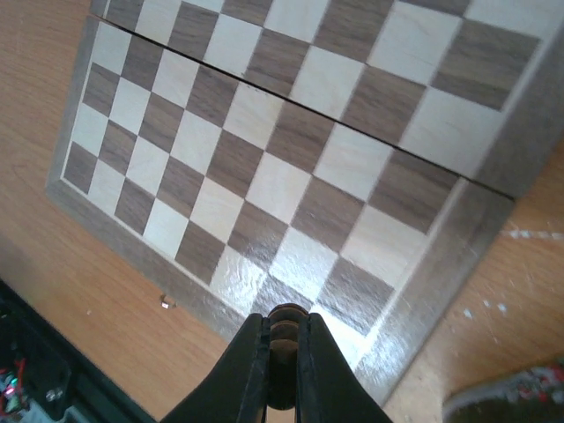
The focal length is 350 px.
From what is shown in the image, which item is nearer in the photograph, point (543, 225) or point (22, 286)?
point (543, 225)

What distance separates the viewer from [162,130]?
21.8 centimetres

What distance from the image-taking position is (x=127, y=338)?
0.282 m

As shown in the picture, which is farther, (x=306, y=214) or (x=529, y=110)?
(x=306, y=214)

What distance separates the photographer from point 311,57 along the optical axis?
17.3cm

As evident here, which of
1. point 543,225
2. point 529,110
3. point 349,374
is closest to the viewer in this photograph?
point 349,374

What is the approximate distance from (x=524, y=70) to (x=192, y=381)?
0.893ft

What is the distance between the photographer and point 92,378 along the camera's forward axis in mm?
306

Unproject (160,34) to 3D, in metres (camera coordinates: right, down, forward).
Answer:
(-0.075, -0.109, 0.213)

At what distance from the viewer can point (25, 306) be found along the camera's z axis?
13.54 inches

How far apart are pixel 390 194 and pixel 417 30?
7.3cm

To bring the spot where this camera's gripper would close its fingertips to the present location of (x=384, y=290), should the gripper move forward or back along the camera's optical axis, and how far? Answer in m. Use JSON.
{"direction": "forward", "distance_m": 0.069}

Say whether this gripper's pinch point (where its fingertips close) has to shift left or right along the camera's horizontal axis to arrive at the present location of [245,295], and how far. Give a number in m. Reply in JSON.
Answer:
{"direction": "left", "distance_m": 0.022}

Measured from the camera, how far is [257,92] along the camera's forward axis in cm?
18.7

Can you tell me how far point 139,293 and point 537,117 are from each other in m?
0.273

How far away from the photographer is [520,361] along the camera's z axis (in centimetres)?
16.4

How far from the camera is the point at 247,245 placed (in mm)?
197

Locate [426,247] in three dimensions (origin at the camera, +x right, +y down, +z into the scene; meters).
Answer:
(0.066, 0.017, 0.155)

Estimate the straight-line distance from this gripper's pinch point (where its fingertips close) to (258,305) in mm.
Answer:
104

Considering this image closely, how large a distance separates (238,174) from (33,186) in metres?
0.248

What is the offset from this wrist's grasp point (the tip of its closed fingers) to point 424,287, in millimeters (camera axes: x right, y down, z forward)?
(64, 3, 61)

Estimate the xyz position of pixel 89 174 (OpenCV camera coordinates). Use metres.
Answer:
(-0.141, -0.026, 0.251)

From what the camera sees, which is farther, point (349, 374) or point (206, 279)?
point (206, 279)

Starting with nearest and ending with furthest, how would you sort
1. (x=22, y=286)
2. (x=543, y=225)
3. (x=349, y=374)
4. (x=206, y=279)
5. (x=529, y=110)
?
1. (x=349, y=374)
2. (x=529, y=110)
3. (x=543, y=225)
4. (x=206, y=279)
5. (x=22, y=286)

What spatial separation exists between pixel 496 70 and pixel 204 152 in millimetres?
150

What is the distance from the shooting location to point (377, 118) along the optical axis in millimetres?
161

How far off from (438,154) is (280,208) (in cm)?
8.1
